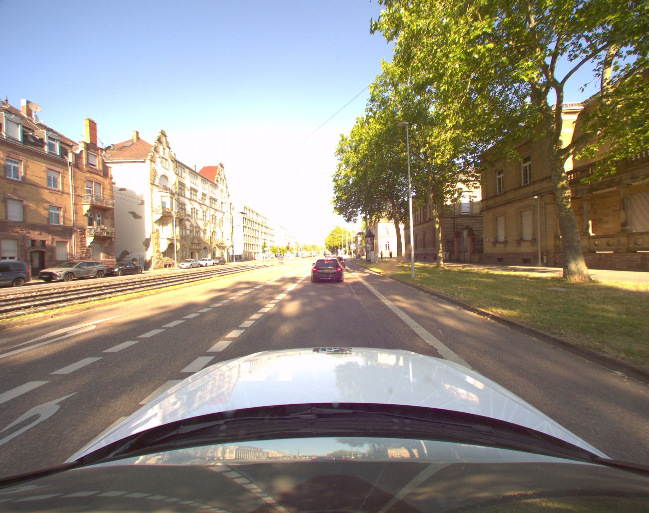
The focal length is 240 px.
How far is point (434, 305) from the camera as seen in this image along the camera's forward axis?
720cm

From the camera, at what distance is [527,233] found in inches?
674

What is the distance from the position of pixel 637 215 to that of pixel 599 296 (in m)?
11.3

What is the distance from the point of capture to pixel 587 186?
42.9ft

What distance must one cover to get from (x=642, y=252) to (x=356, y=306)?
1386 cm

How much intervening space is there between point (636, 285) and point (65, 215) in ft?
131

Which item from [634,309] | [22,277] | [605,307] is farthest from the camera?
[22,277]

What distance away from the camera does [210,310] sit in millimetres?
6868

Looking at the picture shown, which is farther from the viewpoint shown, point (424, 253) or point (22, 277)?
point (424, 253)

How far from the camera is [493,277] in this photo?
1123cm

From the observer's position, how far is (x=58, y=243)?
23.8 m

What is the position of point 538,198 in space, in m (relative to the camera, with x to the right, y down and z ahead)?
(13.53, -3.63, 15.67)

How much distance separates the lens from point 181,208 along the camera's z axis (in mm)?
43905

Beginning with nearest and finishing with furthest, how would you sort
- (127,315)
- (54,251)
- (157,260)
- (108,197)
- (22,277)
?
(127,315) → (22,277) → (54,251) → (108,197) → (157,260)

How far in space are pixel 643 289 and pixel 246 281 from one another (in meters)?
15.9

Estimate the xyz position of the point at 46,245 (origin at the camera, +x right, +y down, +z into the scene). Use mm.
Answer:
(-26433, -901, 22762)

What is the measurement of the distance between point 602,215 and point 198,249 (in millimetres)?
54245

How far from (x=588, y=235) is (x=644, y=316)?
11975mm

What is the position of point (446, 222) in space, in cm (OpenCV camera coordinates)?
(1407, -385, 2906)

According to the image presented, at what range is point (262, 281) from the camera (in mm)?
14804

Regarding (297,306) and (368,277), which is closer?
(297,306)

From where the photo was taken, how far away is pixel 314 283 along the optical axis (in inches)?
519

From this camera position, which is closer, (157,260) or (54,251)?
(54,251)
